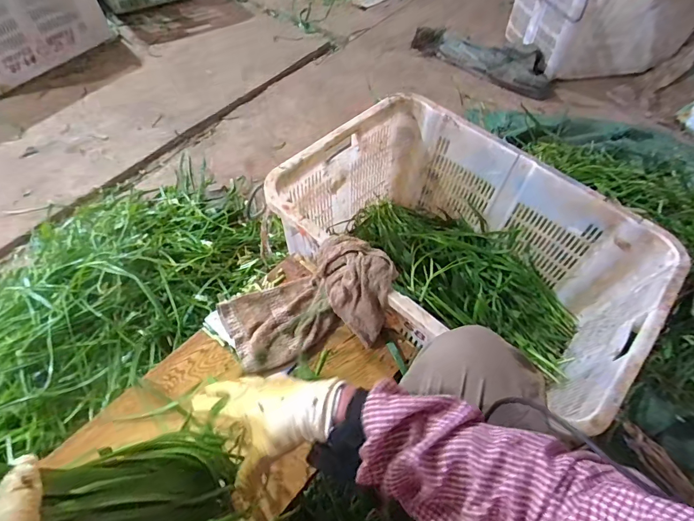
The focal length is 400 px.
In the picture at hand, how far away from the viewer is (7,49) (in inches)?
57.08

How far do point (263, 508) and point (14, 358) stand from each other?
55.7cm

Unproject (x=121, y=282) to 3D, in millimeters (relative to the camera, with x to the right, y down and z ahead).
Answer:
(-476, 47, 845)

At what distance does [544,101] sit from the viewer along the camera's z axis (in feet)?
6.586

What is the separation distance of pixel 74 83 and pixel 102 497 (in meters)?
1.767

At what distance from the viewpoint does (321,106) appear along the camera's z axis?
168.5cm

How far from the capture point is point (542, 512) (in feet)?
1.015

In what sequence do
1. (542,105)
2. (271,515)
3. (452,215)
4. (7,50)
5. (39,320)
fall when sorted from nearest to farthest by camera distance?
1. (271,515)
2. (39,320)
3. (452,215)
4. (7,50)
5. (542,105)

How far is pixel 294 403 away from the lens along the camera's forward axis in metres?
0.399

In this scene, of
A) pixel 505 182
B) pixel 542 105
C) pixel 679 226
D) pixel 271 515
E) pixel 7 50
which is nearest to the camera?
pixel 271 515

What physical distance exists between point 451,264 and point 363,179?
1.055 ft

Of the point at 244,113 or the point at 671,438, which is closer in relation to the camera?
the point at 671,438

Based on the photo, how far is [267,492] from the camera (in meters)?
0.568

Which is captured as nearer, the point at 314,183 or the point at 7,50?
the point at 314,183

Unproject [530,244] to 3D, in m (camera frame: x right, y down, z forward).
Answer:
(0.471, -0.040, 1.025)

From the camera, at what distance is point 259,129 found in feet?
4.947

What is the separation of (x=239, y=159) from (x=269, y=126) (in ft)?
0.802

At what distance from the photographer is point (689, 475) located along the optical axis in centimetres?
82.3

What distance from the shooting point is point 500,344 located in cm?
47.6

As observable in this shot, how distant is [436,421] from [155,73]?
177.5 centimetres

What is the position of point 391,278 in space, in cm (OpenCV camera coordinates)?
(7.2, 3.0, 64.8)

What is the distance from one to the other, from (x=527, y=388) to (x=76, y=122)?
5.322 ft

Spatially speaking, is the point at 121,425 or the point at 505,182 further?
the point at 505,182
